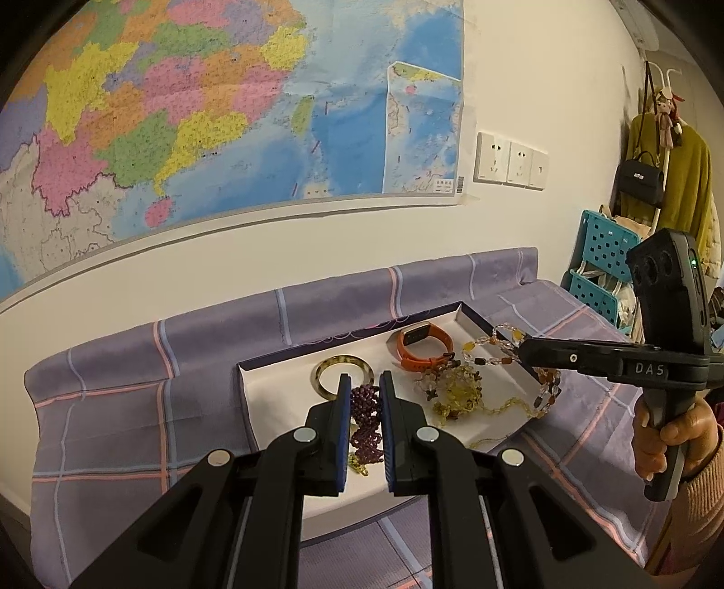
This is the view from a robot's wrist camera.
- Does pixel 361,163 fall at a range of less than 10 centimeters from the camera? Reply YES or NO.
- NO
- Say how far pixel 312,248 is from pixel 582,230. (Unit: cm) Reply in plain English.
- distance from pixel 312,248 to pixel 582,230 is roughly 87.9 centimeters
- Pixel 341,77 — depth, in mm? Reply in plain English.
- In camera coordinates, pixel 341,77 has a depth of 233 millimeters.
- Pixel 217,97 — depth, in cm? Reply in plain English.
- Pixel 217,97 has a depth from the camera of 19.1 centimeters.
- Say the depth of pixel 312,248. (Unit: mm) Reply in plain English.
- Pixel 312,248 is at a depth of 349 millimeters.
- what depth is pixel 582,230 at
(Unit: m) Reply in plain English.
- Pixel 582,230 appears at a camera distance of 0.678 meters.
